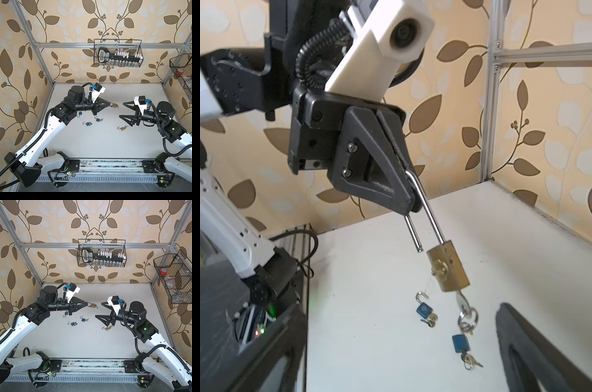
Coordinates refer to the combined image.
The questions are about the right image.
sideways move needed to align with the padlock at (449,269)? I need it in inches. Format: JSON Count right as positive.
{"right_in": 1.1}
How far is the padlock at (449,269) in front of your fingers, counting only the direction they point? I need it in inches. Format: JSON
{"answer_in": 1.3}
